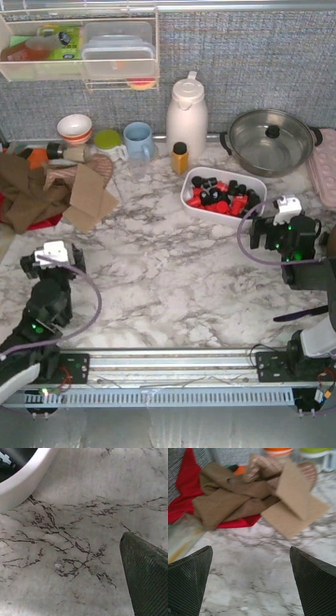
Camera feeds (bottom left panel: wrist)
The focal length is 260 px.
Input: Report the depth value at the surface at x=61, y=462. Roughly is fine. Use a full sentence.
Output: Seen from the camera, the surface at x=61, y=462 lies at a depth of 20 cm.
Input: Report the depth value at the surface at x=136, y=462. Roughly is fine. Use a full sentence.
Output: Seen from the camera, the surface at x=136, y=462 lies at a depth of 20 cm.
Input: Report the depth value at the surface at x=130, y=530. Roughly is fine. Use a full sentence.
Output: Seen from the camera, the surface at x=130, y=530 lies at a depth of 19 cm.
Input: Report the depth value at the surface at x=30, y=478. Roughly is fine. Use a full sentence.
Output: Seen from the camera, the surface at x=30, y=478 lies at a depth of 13 cm.
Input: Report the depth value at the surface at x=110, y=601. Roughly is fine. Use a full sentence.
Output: Seen from the camera, the surface at x=110, y=601 lies at a depth of 18 cm.
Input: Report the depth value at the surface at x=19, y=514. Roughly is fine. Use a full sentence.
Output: Seen from the camera, the surface at x=19, y=514 lies at a depth of 19 cm.
